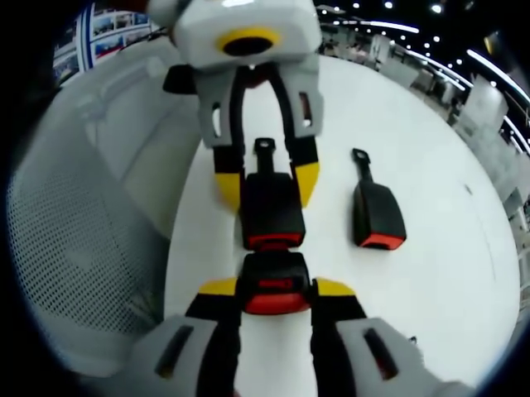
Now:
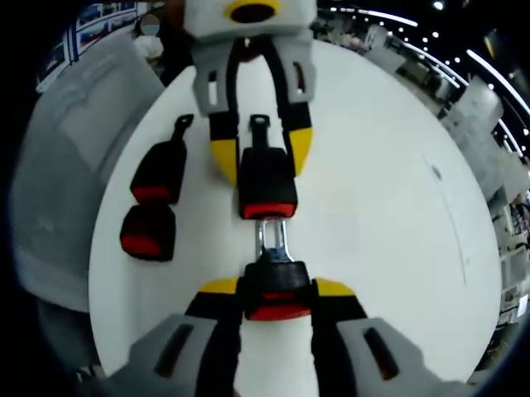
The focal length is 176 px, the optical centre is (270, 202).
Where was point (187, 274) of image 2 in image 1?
hidden
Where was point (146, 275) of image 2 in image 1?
[271, 332]
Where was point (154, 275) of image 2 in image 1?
[284, 329]
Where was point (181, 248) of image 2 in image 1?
hidden
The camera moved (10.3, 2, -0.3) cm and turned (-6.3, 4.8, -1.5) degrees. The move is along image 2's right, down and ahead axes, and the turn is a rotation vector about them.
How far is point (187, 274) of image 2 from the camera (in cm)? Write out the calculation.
Match in image 1: hidden, so can't triangulate
Estimated depth ~ 12.9 cm
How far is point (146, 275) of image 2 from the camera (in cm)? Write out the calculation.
Match in image 1: (271, 332)
Lens distortion: too large to triangulate
Estimated depth ~ 12.0 cm
